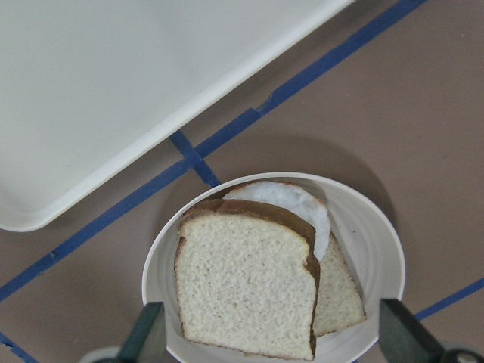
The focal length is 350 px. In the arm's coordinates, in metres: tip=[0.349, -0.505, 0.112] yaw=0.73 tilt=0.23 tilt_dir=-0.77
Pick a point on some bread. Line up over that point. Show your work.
Bread: at (247, 266)
Where the gripper would land: (261, 242)
Gap right in the image ~ -0.009 m
Gap up in the image ~ -0.020 m
Image right, in the arm's axes = (cos(yaw), sin(yaw)) = (cos(0.73), sin(0.73)) = (0.745, 0.667)
Image up, in the arm's axes = (-sin(yaw), cos(yaw)) = (-0.667, 0.745)
Move = gap right * image right + gap up * image up = -0.009 * (0.745, 0.667) + (-0.020) * (-0.667, 0.745) = (0.007, -0.021) m
Target = tip + move = (0.349, -0.505) + (0.007, -0.021) = (0.356, -0.526) m
Distance to move = sqrt(0.007**2 + (-0.021)**2) = 0.022 m
Already lined up (within 0.02 m)? 0.022 >= 0.02, so no
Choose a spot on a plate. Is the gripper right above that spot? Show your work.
Plate: at (367, 236)
Where the gripper would land: (261, 242)
Gap right in the image ~ 0.085 m
Gap up in the image ~ -0.021 m
Image right, in the arm's axes = (cos(yaw), sin(yaw)) = (cos(0.73), sin(0.73)) = (0.745, 0.667)
Image up, in the arm's axes = (-sin(yaw), cos(yaw)) = (-0.667, 0.745)
Move = gap right * image right + gap up * image up = 0.085 * (0.745, 0.667) + (-0.021) * (-0.667, 0.745) = (0.077, 0.041) m
Target = tip + move = (0.349, -0.505) + (0.077, 0.041) = (0.426, -0.464) m
Distance to move = sqrt(0.077**2 + 0.041**2) = 0.087 m
Lined up (within 0.02 m)? 0.087 >= 0.02, so no
